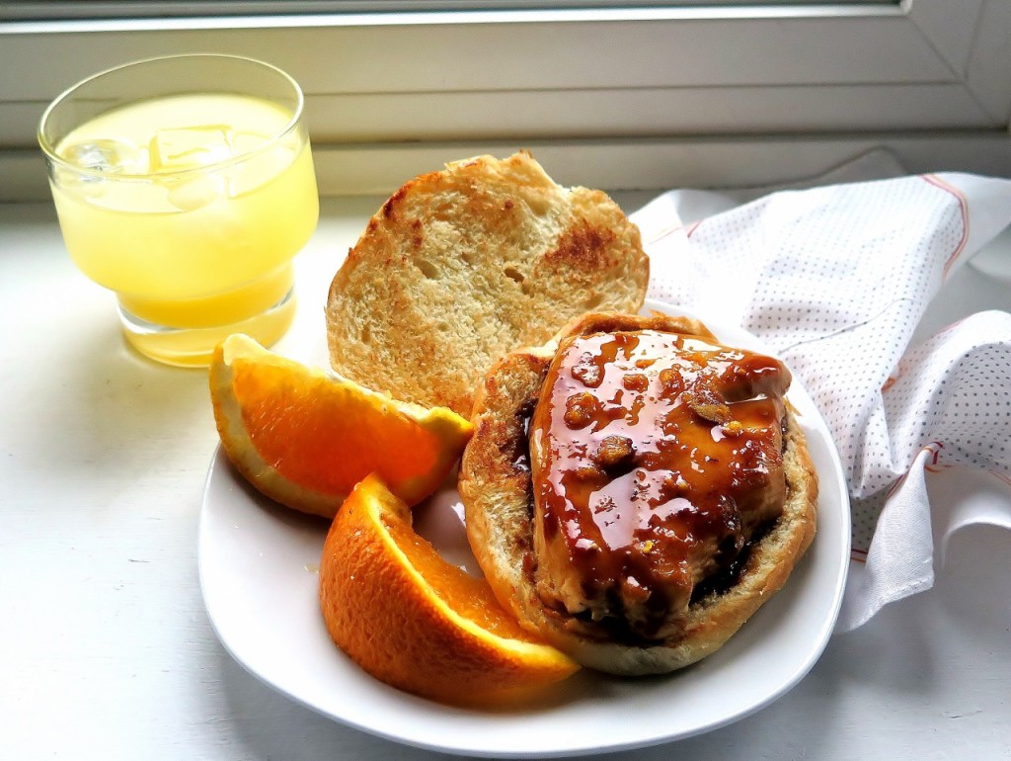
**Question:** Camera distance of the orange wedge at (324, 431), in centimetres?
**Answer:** 43.9cm

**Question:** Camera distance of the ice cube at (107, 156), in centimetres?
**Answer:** 50.0cm

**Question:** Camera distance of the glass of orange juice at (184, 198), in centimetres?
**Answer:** 47.6cm

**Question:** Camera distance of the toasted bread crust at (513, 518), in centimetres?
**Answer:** 42.8cm

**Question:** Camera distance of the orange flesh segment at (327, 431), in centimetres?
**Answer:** 43.9cm

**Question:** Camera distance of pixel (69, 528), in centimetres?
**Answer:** 47.0cm

